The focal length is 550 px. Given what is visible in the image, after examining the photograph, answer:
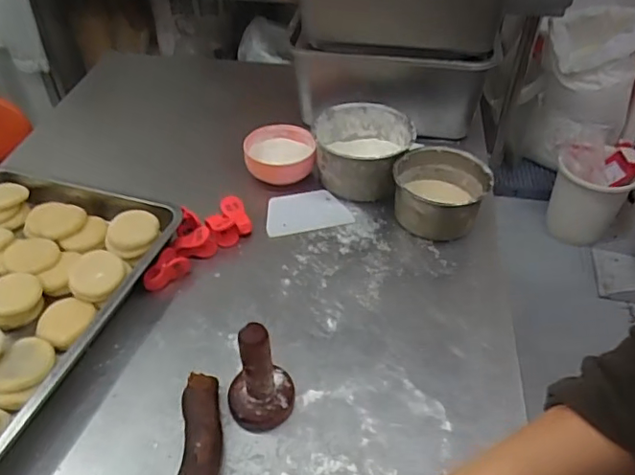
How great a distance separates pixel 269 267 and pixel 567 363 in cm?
132.6

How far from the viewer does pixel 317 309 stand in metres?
0.667

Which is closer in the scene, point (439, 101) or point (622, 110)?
point (439, 101)

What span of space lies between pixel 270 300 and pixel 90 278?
0.215m

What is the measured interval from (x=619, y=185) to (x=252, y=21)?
1.304 meters

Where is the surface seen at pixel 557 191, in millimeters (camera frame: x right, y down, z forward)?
(819, -159, 1870)

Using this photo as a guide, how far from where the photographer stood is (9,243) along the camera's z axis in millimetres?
725

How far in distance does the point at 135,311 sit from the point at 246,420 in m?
0.205

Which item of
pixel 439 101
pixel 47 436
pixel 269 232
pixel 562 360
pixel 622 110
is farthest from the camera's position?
pixel 622 110

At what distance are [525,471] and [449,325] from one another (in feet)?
1.042

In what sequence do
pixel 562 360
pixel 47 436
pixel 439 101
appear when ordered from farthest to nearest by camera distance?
1. pixel 562 360
2. pixel 439 101
3. pixel 47 436

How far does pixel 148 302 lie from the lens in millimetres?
668

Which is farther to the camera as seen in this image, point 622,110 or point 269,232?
point 622,110

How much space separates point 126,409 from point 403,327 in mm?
323

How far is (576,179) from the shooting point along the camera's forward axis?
1848mm

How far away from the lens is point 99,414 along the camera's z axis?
1.887ft

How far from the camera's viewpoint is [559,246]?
1.893 m

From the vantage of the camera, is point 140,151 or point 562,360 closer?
point 140,151

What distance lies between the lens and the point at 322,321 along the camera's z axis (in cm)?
65.6

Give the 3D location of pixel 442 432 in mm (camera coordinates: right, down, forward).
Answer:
(127, 198, 557)

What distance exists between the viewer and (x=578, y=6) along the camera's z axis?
205.2 cm

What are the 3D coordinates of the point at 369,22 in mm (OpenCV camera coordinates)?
(89, -367, 936)

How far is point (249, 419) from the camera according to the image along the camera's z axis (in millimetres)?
551
